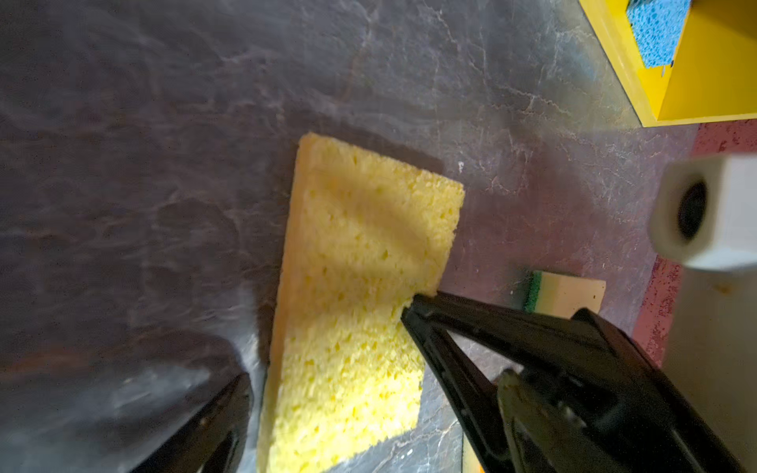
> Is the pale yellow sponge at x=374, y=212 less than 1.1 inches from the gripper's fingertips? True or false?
False
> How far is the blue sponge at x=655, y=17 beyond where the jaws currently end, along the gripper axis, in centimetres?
17.9
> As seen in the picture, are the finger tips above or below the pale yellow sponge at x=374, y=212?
Below
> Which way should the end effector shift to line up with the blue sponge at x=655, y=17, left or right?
right
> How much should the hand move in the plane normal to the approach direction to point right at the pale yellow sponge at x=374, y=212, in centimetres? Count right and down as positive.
[0.1, -4.8]
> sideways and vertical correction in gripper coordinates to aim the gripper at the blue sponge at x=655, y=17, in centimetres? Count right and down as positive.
[21.0, -13.4]
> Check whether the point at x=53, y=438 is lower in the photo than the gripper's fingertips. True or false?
True
